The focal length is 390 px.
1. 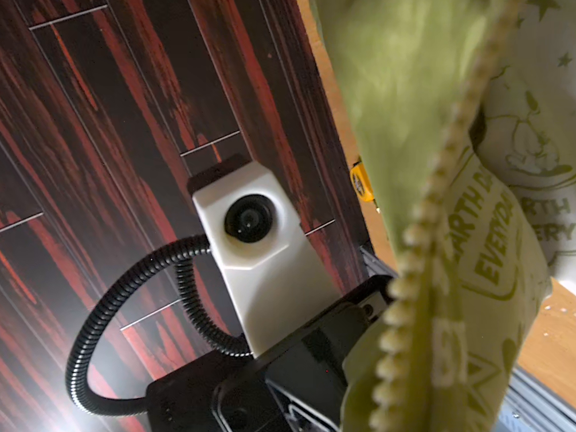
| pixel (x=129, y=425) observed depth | 31.7 in |
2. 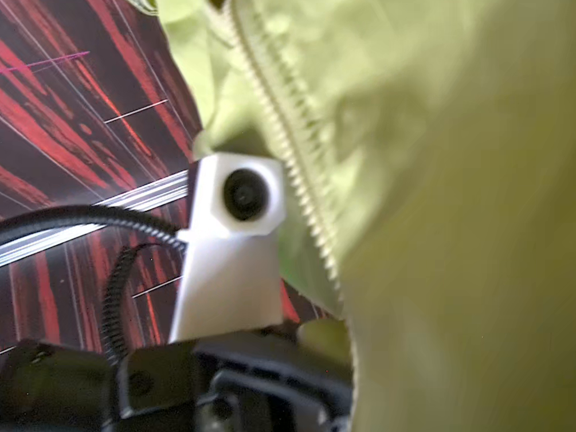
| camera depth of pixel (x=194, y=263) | 6.6 in |
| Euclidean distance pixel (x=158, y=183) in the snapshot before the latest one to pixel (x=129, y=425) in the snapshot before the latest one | 18.2 in |
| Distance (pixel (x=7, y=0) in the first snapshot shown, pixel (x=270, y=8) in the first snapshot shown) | 14.8 in |
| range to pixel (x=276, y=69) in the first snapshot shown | 28.5 in |
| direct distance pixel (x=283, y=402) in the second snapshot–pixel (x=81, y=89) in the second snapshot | 25.7 in |
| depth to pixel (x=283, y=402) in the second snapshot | 5.1 in |
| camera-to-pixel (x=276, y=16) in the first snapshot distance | 27.8 in |
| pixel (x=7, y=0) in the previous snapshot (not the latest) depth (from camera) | 24.5 in |
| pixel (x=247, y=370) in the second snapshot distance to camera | 5.0 in |
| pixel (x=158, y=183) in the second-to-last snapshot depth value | 28.4 in |
